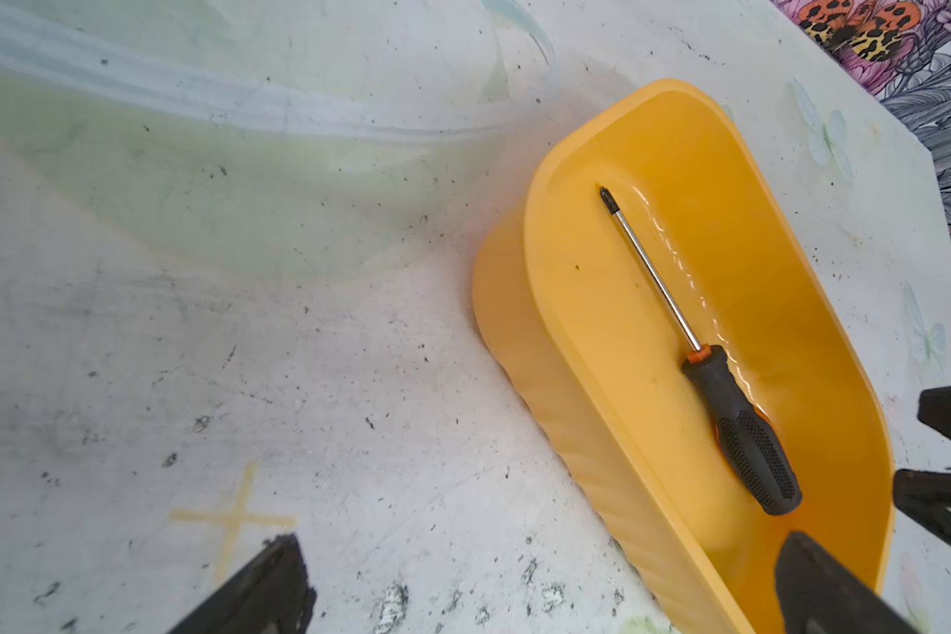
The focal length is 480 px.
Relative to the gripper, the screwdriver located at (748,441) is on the right.
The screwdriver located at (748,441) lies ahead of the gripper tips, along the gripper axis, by 14.4 centimeters.
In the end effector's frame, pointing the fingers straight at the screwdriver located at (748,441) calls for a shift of 11.7 centimeters right and 10.4 centimeters down.
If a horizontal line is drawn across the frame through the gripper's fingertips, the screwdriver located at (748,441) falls above it.
